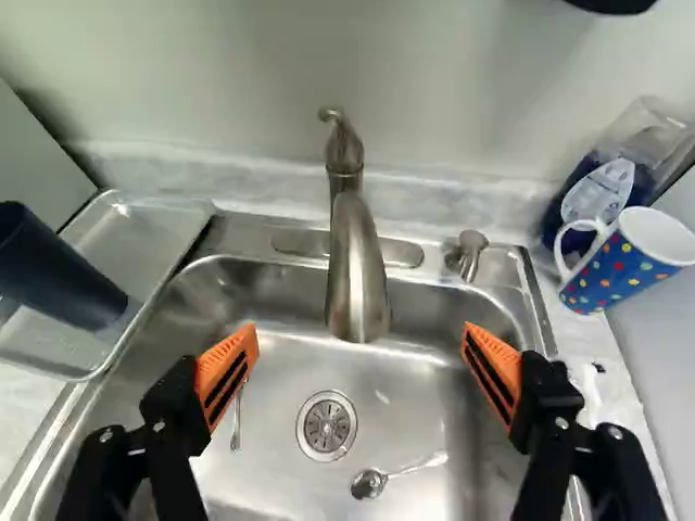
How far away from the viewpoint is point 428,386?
20.36 inches

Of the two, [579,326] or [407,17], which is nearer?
[407,17]

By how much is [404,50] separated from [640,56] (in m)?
0.26

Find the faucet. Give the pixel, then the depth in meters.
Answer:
[356, 271], 0.182 meters

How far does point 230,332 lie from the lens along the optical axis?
53.8 cm

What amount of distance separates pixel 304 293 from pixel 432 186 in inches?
11.46

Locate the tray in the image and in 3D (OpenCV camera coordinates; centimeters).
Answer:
[166, 233], at (-34.1, -6.8, 46.2)

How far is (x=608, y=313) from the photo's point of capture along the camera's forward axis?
15.26 inches

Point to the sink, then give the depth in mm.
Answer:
(278,368), 539 mm

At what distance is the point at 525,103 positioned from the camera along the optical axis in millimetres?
328

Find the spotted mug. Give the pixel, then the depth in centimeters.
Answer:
[621, 269], 29.6 centimeters

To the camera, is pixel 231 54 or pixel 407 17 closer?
pixel 407 17

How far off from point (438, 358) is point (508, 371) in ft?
1.43

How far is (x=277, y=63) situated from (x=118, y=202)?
41.6 centimetres

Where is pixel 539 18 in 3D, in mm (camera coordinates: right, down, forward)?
(191, -267, 262)

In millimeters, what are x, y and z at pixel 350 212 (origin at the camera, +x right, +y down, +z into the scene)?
(-6, -47, 204)

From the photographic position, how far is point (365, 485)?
441 millimetres

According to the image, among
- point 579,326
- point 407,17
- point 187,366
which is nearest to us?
point 187,366

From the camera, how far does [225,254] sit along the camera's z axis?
443 mm

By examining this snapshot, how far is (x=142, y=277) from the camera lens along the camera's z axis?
1.351 feet

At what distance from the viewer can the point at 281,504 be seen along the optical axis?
427 millimetres

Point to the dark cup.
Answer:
(54, 271)
